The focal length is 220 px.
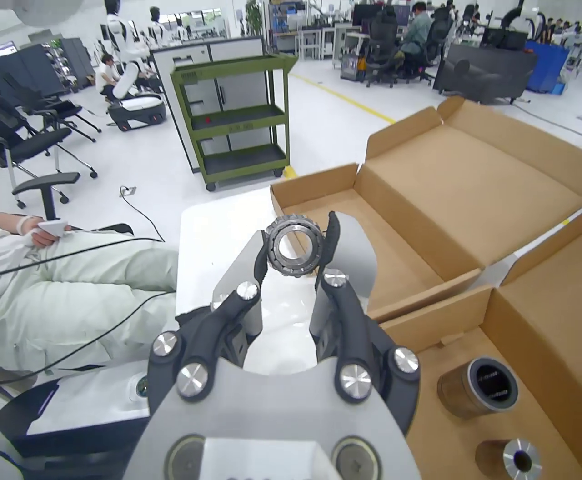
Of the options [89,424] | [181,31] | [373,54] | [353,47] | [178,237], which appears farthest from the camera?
[181,31]

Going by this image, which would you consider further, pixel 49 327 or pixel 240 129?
pixel 240 129

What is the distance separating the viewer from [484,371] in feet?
0.656

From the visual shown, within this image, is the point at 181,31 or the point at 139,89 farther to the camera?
the point at 181,31

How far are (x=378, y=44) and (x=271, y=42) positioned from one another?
8.578ft

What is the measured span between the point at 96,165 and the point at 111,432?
2572 mm

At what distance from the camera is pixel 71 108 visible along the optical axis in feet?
8.131

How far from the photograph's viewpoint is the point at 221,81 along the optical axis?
1.456 m

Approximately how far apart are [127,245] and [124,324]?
0.720 feet

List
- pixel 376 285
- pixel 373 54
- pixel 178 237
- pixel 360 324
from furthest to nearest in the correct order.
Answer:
1. pixel 373 54
2. pixel 178 237
3. pixel 376 285
4. pixel 360 324

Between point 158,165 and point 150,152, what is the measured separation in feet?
1.206

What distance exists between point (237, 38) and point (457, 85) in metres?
2.771

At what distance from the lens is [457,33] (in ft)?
9.112

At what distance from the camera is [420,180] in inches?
15.57

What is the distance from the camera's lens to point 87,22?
3936 mm

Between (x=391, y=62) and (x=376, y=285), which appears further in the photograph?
(x=391, y=62)

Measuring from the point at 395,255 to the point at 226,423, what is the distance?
38.9 cm

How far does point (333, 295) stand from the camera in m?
0.081

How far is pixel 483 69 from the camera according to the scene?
7.110 feet

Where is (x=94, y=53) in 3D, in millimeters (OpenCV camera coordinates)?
(-3899, -3637, 4087)

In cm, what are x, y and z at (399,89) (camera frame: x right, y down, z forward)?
(171.2, -207.0, 307.7)

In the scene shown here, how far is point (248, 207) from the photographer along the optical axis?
20.39 inches

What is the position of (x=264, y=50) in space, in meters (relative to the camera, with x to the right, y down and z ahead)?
(-0.130, -1.223, 1.429)
